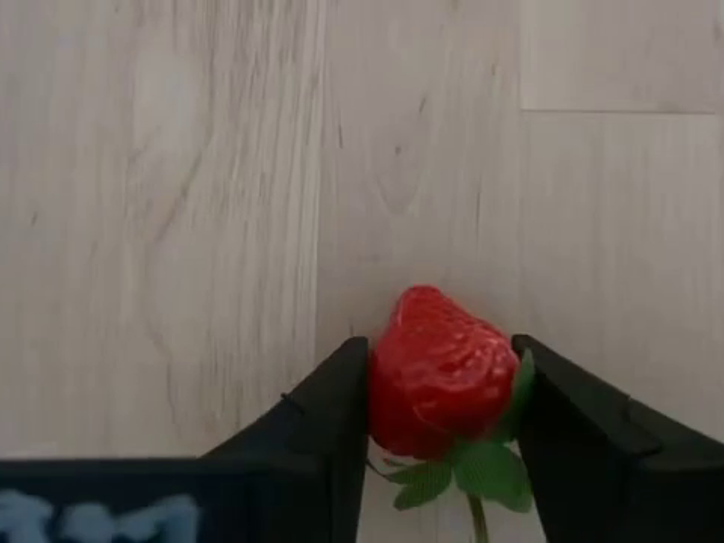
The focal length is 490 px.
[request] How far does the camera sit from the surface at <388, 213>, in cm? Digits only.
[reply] 12.5
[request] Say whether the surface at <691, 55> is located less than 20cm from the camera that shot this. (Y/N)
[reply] Y
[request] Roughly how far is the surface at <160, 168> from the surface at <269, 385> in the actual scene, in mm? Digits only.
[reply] 64
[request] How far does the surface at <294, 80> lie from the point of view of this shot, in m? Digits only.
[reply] 0.131
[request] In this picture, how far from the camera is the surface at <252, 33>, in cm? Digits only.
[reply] 13.3
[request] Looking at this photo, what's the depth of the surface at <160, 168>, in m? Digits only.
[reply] 0.131
